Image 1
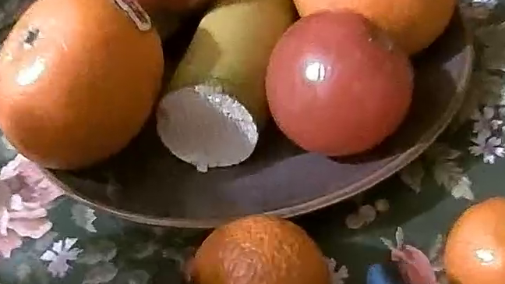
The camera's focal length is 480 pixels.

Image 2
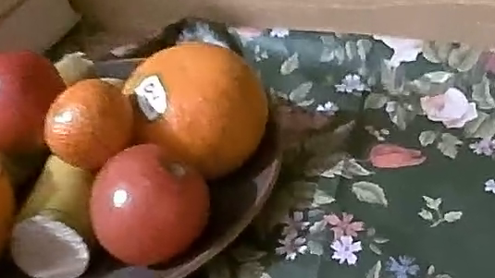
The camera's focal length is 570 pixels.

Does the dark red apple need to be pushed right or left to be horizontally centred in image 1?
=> left
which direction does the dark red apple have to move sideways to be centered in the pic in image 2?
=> right
